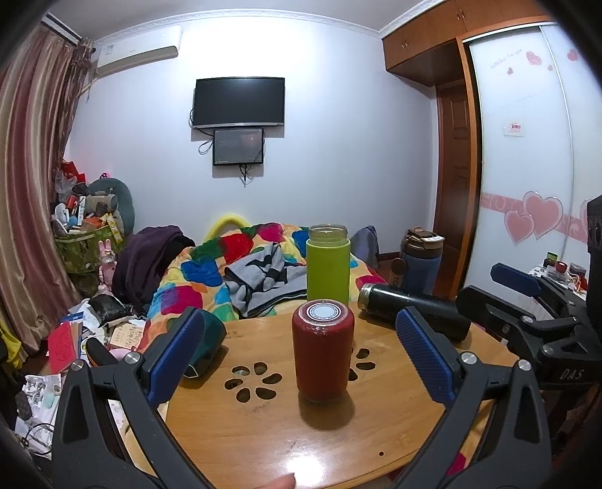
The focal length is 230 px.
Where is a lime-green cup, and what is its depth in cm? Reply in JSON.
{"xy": [328, 263], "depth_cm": 30.5}
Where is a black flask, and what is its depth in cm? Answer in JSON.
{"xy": [390, 300], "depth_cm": 37.1}
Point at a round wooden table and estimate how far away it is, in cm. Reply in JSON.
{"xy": [379, 421], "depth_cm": 19.7}
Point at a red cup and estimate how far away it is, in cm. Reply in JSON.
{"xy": [322, 351], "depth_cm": 19.5}
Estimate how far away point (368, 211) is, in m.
2.238
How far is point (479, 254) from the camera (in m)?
1.264
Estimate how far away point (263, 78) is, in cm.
155.0
